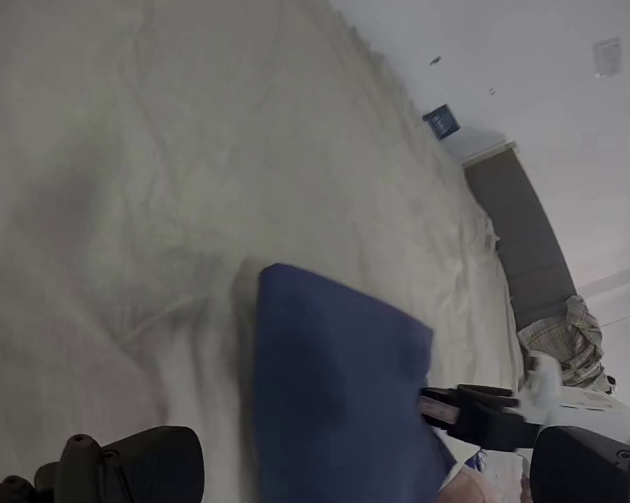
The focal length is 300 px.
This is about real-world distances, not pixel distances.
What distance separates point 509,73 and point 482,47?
187 mm

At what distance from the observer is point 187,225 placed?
0.15 meters

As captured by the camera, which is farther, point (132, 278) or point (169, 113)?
point (169, 113)

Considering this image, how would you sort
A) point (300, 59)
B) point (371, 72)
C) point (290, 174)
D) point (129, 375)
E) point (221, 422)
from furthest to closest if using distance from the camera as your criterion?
point (371, 72), point (300, 59), point (290, 174), point (221, 422), point (129, 375)

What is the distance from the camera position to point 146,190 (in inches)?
5.56

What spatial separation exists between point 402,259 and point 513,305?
0.87 meters

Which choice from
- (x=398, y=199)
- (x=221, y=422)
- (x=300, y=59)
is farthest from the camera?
(x=398, y=199)

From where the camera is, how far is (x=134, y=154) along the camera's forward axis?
0.460ft

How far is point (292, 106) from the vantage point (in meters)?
0.28

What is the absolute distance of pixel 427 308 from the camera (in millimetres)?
369

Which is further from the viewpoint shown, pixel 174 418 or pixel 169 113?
pixel 169 113

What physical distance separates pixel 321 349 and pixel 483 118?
1.41 m

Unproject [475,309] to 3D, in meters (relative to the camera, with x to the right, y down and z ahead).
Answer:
(0.358, 0.126, 0.592)

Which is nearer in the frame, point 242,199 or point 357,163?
point 242,199

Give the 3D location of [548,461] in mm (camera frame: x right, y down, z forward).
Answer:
(66, 61, 53)

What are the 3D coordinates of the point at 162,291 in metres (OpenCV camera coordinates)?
(-0.073, 0.017, 0.131)

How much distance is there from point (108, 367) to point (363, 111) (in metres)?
0.47

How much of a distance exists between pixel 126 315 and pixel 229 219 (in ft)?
0.28

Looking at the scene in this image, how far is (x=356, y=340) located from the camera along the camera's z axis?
8.65 inches

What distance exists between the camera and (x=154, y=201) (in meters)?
0.14

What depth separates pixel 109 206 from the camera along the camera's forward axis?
123mm

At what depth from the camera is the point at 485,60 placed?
2.943ft

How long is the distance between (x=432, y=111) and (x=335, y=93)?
982mm
